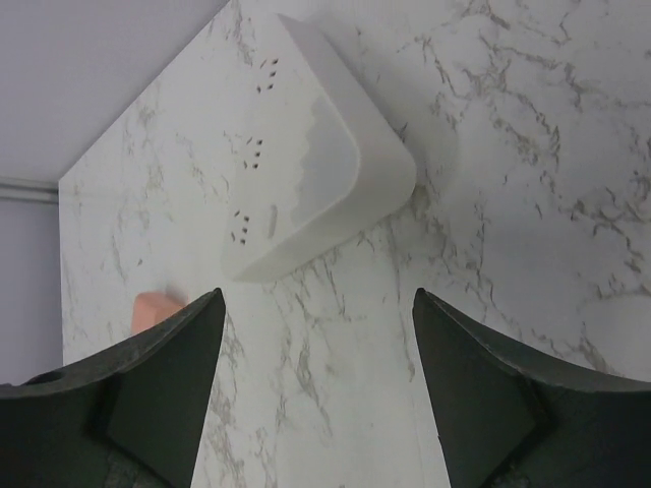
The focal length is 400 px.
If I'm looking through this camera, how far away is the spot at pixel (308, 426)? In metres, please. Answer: 0.231 metres
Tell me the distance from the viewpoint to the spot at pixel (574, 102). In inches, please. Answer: 5.7 inches
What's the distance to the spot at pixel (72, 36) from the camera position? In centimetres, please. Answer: 32.1 centimetres
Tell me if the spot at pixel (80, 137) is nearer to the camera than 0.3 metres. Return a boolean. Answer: false
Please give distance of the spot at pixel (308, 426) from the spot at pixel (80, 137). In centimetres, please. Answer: 46.0 centimetres
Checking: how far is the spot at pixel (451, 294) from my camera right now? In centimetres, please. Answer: 17.4 centimetres
